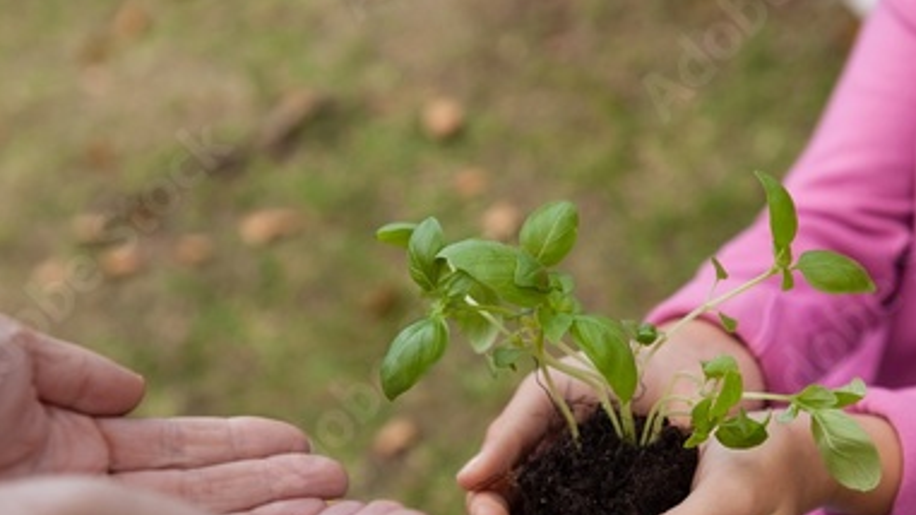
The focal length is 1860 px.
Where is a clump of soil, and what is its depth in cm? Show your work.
Position in the image: (599, 484)
Edges: (508, 506), (698, 460)
Size in the image = √((698 - 508)² + (506 - 460)²) = 195 px
Real size ≈ 7.0 cm
Depth = focal length × real size / size in the image = 1860 × 7.0 / 195 = 66.8 cm
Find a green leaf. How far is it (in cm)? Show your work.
Position in the image: (491, 268)
Edges: (450, 244), (542, 302)
Size in the image = √((542 - 450)² + (302 - 244)²) = 109 px
Real size ≈ 3.6 cm
Depth = focal length × real size / size in the image = 1860 × 3.6 / 109 = 61.4 cm
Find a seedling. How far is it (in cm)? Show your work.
Position in the image: (604, 345)
Edges: (378, 234), (864, 393)
Size in the image = √((864 - 378)² + (393 - 234)²) = 511 px
Real size ≈ 17.1 cm
Depth = focal length × real size / size in the image = 1860 × 17.1 / 511 = 62.2 cm
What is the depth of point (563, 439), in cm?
68.7
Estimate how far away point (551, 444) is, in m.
0.69
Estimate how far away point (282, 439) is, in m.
0.69
